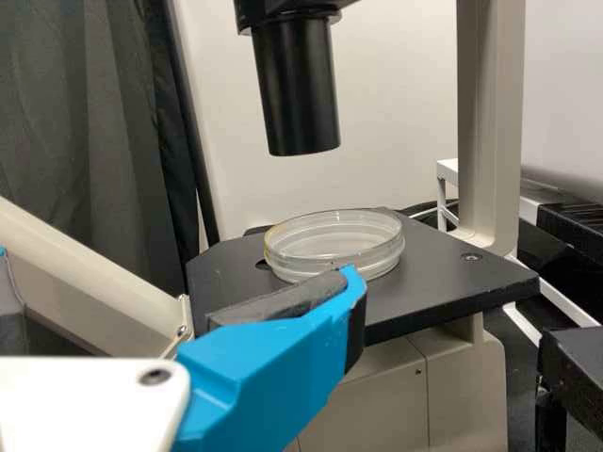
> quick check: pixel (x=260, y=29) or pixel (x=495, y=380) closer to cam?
Pixel (x=260, y=29) is nearer.
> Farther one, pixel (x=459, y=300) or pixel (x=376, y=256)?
I'd go with pixel (x=376, y=256).
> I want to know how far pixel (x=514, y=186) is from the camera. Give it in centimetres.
The depth is 30.3 centimeters.
